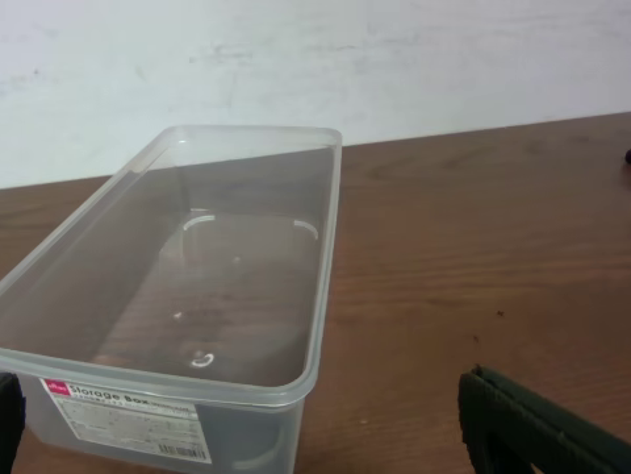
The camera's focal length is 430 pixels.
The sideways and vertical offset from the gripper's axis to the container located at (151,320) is 8.6 cm to the left and 14.6 cm down.
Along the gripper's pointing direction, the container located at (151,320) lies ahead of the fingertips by 21.8 cm.
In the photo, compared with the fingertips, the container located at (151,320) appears higher.
